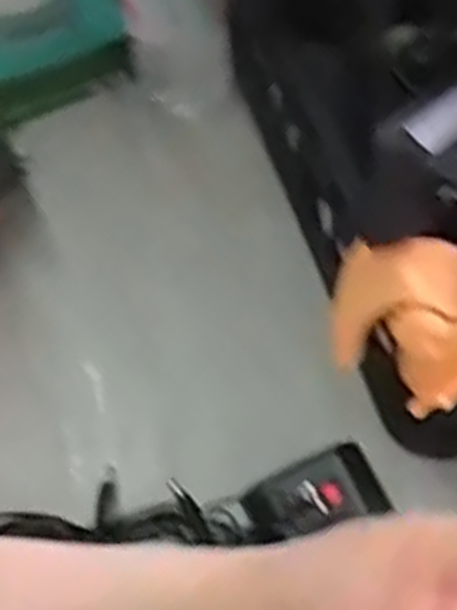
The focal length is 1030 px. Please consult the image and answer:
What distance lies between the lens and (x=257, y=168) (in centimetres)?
67.8

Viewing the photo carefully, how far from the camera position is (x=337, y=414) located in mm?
636

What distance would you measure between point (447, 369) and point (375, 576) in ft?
0.837

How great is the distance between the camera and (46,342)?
65.1 centimetres

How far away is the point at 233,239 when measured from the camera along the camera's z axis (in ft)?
2.158

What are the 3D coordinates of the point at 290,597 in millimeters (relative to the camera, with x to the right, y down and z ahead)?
(15, 72, 249)

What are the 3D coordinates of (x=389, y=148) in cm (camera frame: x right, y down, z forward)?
(7.4, -7.1, 47.9)

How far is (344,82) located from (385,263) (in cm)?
13.4

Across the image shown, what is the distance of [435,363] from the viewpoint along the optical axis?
49.2cm

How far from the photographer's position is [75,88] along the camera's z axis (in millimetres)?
757

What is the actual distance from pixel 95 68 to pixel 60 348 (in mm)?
220

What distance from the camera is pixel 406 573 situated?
24.5cm

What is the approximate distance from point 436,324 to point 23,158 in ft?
1.146

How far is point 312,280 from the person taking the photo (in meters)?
0.653

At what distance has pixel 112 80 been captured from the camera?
77.1 centimetres

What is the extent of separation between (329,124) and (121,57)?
0.219m

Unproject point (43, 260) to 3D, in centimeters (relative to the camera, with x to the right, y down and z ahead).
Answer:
(-11.9, -2.8, 67.0)
